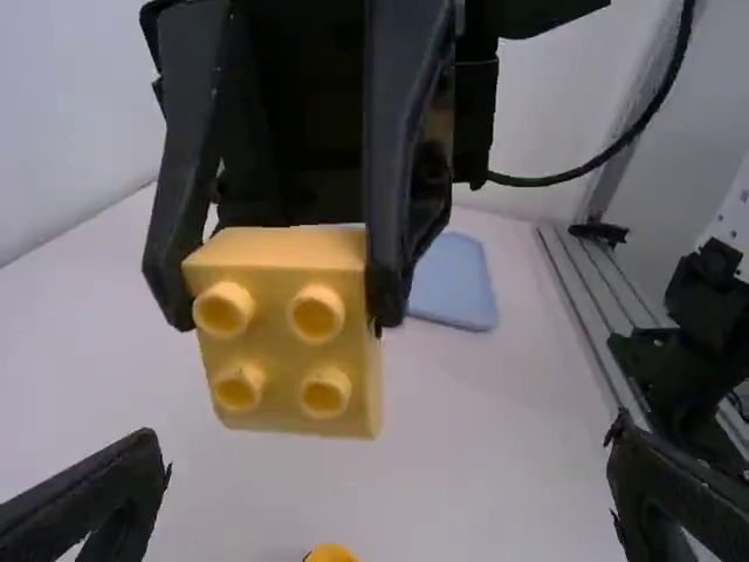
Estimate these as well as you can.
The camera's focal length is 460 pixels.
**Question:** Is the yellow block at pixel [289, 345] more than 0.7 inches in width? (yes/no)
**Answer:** Yes

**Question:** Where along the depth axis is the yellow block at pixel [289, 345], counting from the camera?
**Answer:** 3.1 inches

